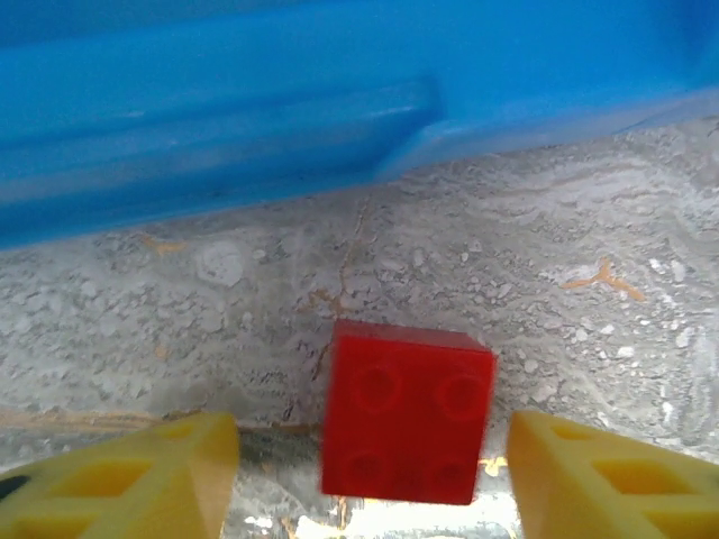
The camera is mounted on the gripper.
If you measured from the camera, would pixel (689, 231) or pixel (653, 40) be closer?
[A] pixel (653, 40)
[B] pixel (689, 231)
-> A
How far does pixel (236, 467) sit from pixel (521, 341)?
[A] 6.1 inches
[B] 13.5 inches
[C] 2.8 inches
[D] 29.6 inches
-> C
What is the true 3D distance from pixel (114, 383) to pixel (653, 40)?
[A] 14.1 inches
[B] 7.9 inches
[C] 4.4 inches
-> C
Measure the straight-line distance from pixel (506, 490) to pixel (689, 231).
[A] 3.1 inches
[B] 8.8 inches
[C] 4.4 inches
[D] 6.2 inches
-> A
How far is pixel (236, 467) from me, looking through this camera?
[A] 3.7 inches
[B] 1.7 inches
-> A
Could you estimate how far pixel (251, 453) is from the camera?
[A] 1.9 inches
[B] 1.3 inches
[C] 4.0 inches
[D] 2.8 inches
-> C
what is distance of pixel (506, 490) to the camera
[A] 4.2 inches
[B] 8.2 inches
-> A
